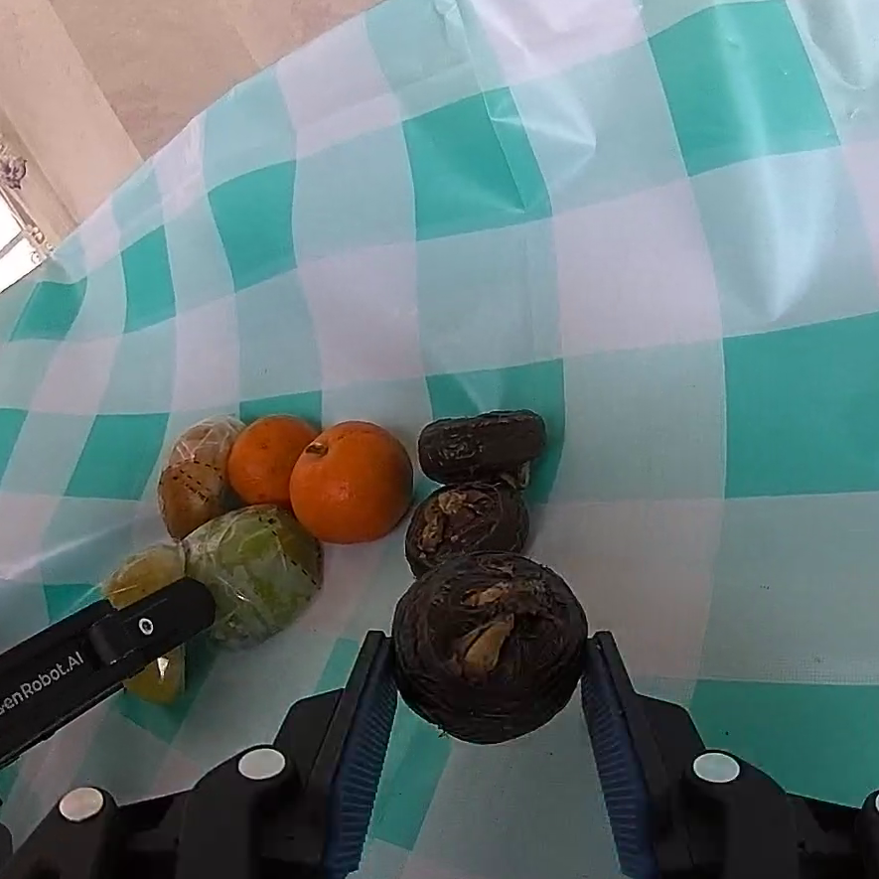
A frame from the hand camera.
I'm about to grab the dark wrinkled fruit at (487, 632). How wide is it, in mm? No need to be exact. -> 36 mm
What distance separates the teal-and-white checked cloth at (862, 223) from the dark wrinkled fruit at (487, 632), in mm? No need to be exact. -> 167 mm
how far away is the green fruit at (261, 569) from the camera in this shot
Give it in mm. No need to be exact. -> 203 mm
